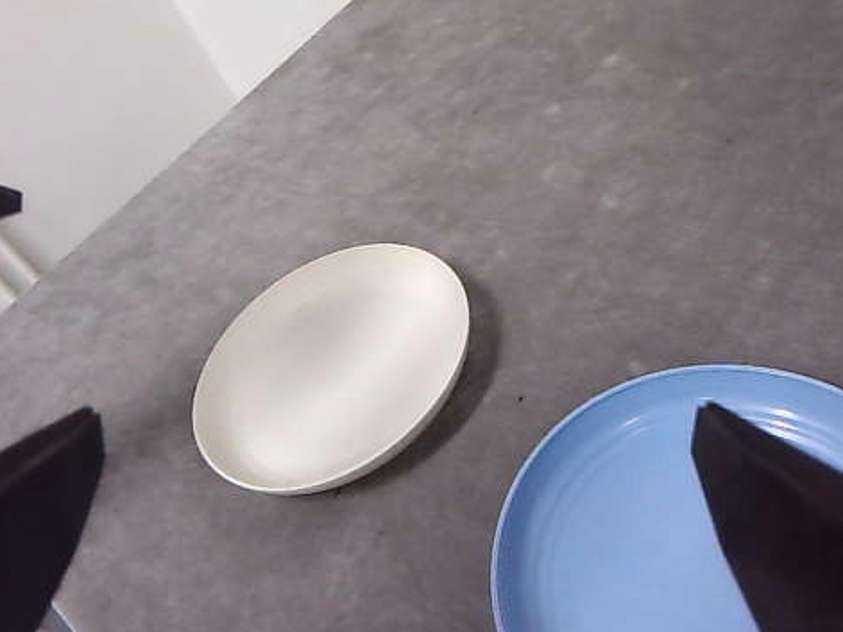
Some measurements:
[request] alignment move for the blue plate near [611, 575] in mm?
[reply] Right 98 millimetres, then down 210 millimetres
[request] How far do the arm's fingertips sit from the white plate near [337, 364] in mm?
[reply] Around 436 millimetres
